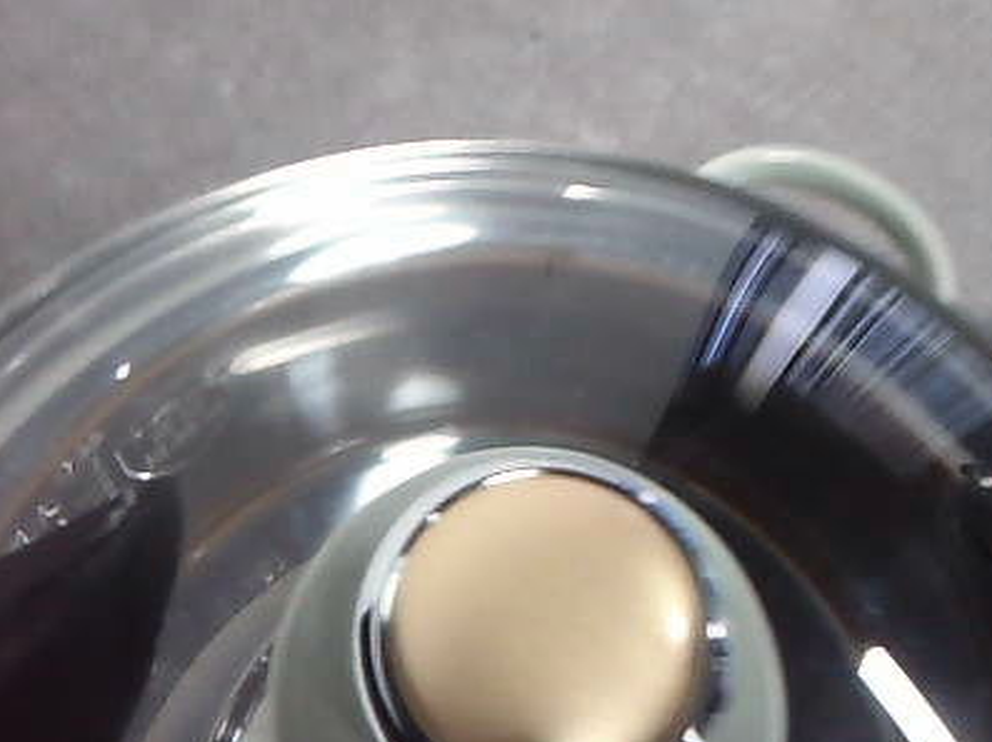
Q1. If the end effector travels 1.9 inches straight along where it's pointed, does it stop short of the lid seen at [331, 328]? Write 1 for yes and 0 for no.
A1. 1

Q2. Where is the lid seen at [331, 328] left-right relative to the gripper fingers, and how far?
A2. About 2 inches to the left, I think.

